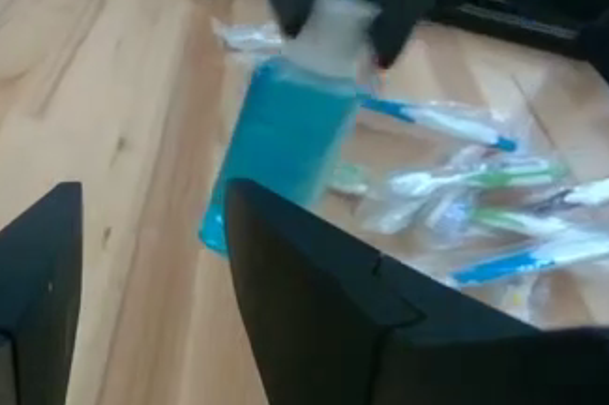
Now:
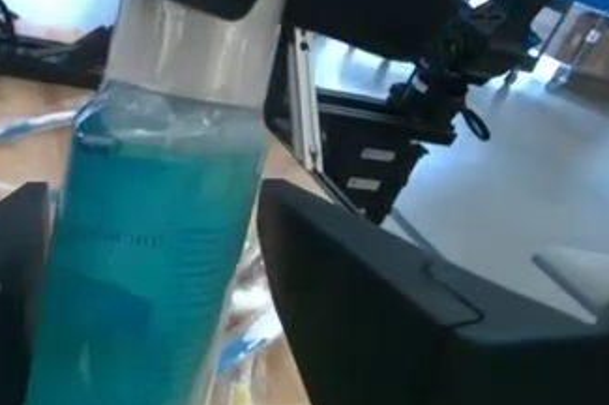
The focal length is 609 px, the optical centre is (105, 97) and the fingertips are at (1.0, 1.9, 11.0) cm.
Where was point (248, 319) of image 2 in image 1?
[536, 240]
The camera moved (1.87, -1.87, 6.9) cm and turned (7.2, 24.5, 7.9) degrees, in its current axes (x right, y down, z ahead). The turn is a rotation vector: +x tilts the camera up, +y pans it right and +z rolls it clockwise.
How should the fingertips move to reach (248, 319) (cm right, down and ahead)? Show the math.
In image 1: (536, 240)
Lens distortion: small
With the camera's turn undone = (536, 240) rotated by (-7.2, -24.5, -7.9) degrees = (245, 255)
Parallax in y = 255 − 319 = -64 px
Pixels from centre = 255 − 97 = 158 px
Depth = (focal length × move down − pixels from centre × move ahead) / parallax = (609 × (-1.87) − 158 × 6.9) / (-64) = (-1138.83 − 1090.2) / (-64) = -2229.03 / (-64) = 34.8 cm
Right of the camera = (x − centre x) × depth / focal length = (248 − 105) × 34.8 / 609 = 8.2 cm
Down from the camera = (y − centre y) × depth / focal length = (319 − 97) × 34.8 / 609 = 12.7 cm
From the fingertips = (right, down, depth) − fingertips = (8.2, 12.7, 34.8) − (1.0, 1.9, 11.0) = (7.2, 10.8, 23.8) cm
Would closing now pinch that exact spot? no
